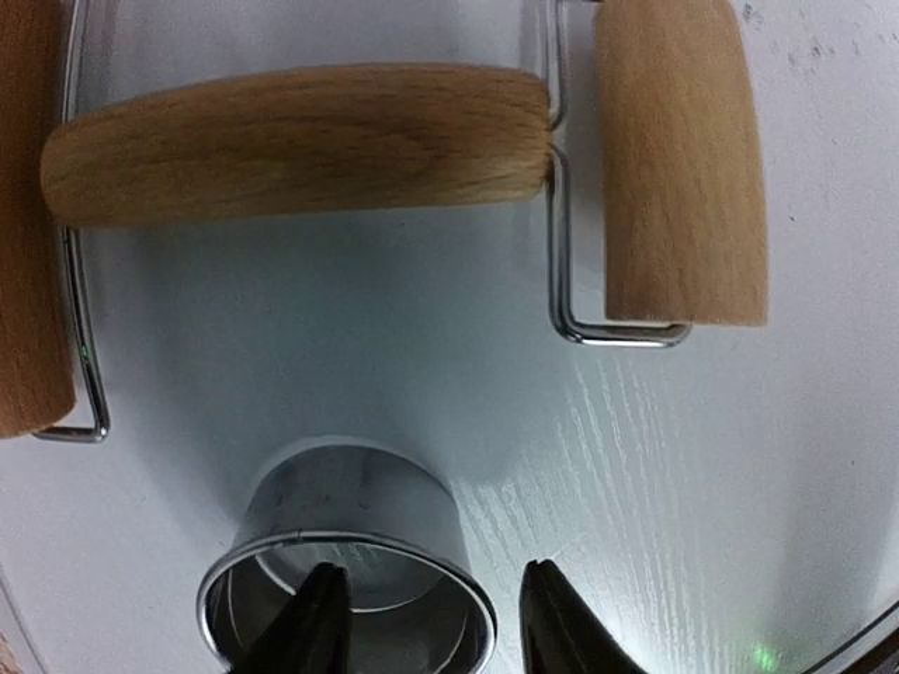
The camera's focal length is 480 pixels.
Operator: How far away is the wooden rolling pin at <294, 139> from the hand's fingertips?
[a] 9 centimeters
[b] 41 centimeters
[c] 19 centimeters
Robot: [a]
